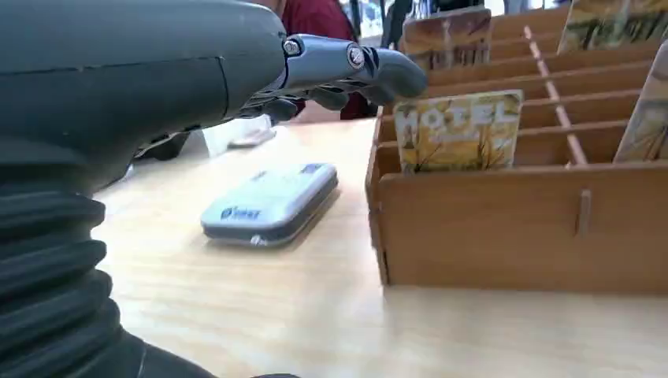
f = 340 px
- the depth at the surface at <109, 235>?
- Approx. 359 mm.
